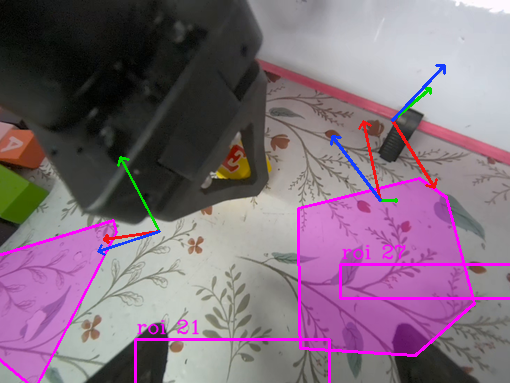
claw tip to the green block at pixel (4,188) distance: 23.8 cm
